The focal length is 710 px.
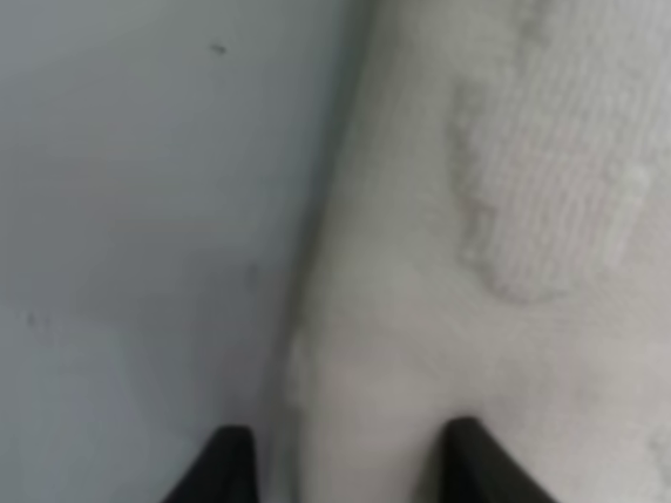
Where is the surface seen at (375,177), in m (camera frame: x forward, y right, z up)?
(0.103, 0.006, 0.011)

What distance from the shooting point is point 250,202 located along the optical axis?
111mm

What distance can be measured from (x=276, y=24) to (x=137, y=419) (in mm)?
72

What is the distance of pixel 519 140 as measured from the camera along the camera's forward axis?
0.098 m

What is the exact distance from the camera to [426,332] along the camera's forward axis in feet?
0.353

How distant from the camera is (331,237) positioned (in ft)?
0.358

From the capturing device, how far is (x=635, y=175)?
0.101 metres

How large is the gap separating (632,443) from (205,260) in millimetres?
76

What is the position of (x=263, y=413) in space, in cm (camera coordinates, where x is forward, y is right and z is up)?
(12.6, -1.3, -2.9)

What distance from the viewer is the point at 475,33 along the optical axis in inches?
3.72

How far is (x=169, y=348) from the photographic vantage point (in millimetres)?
121

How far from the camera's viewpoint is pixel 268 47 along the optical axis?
10.2cm

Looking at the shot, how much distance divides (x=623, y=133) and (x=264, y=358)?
6.6 centimetres

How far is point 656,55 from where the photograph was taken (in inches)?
3.76

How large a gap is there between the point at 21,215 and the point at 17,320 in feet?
0.063

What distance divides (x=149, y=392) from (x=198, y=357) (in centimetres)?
1.2

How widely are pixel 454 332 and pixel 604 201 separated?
29 millimetres

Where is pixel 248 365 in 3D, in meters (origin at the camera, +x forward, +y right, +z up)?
(0.122, -0.015, -0.020)
